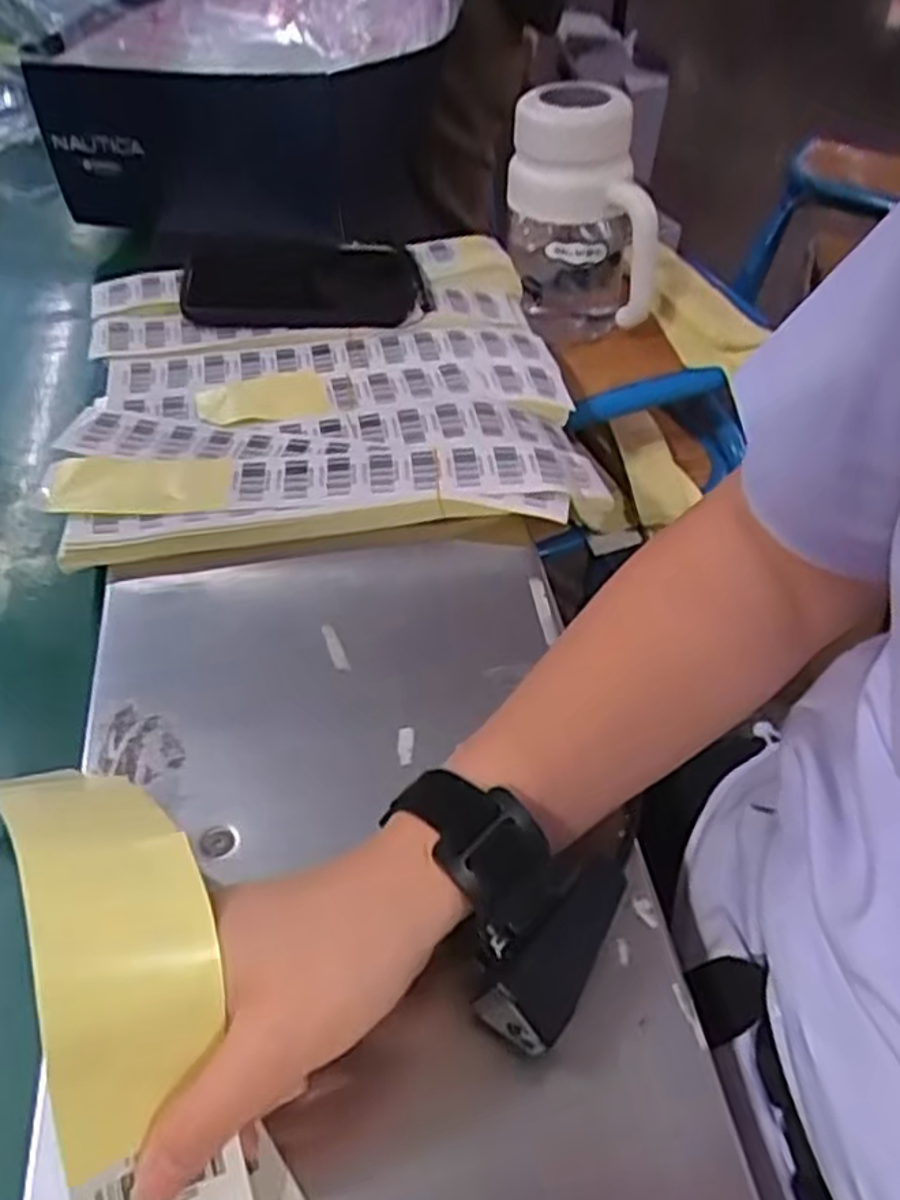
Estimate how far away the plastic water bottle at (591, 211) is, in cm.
71.9
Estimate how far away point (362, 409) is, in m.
0.60
